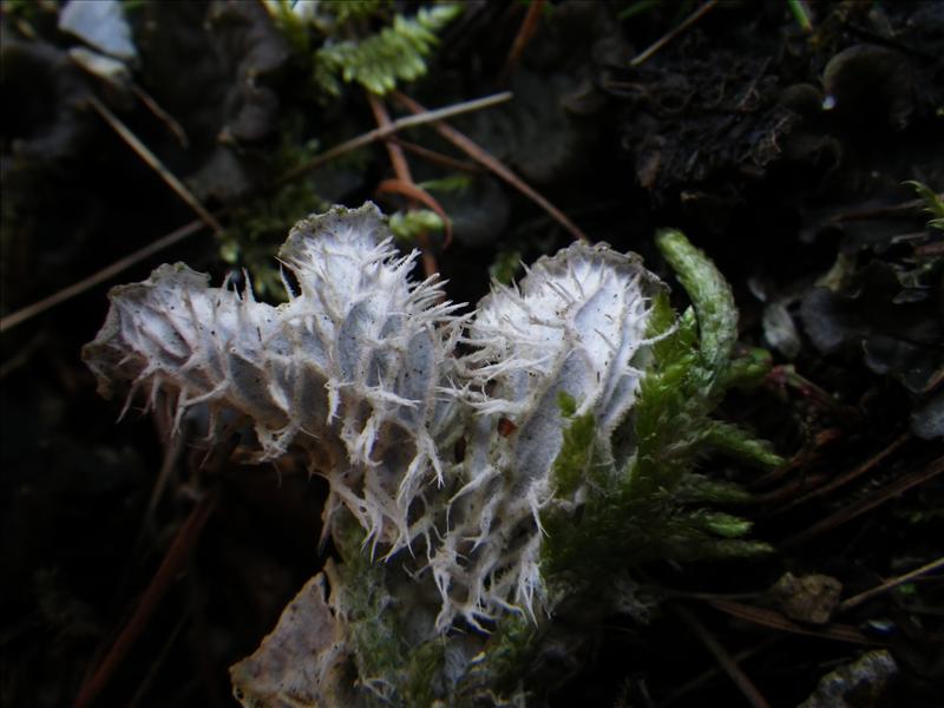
Between the spot at pixel (58, 184) and the gray lichen underside located at (405, 388), the nearer to the camera turns out to be the gray lichen underside located at (405, 388).
The camera sees the twig located at (394, 129) at a depth of 4in.
The estimated depth of the spot at pixel (263, 168) from the camera is 4in.
The estimated depth of the spot at pixel (6, 397) from the camera is 4in.
The estimated distance from the twig located at (394, 129) to the spot at pixel (6, 397) is 2in.
The distance between the lens and the spot at pixel (529, 203) is 4in.
